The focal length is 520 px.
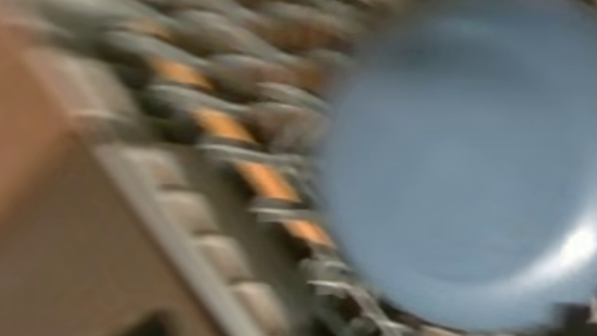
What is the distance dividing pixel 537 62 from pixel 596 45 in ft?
0.093

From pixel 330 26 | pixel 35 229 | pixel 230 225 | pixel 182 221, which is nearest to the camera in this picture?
pixel 182 221

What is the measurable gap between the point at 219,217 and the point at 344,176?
0.398ft

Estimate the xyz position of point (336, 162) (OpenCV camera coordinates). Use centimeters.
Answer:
(2.1, -0.3, 27.5)

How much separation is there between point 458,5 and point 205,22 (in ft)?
0.779

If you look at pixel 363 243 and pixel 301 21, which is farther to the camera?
pixel 301 21

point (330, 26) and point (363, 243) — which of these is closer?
point (363, 243)

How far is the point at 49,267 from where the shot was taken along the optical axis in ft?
1.631

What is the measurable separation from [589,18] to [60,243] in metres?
0.463

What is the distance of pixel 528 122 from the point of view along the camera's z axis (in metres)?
0.228

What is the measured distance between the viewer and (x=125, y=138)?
1.161 feet

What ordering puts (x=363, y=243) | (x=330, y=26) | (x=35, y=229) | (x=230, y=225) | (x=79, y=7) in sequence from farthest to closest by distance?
(x=35, y=229) → (x=79, y=7) → (x=330, y=26) → (x=230, y=225) → (x=363, y=243)

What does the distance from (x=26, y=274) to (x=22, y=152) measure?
11.6 cm

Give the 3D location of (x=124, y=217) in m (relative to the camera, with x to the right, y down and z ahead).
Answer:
(-0.150, 0.043, 0.466)

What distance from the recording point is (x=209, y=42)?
1.397 ft

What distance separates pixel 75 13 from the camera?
1.416 feet

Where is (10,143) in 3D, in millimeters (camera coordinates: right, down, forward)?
(-280, -24, 533)

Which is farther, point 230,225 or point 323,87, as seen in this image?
point 323,87

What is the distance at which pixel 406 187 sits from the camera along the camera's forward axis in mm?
254

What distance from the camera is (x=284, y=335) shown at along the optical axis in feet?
1.024

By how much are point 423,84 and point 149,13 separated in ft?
0.944

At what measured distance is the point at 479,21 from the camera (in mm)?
246

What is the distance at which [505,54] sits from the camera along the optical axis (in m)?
0.237
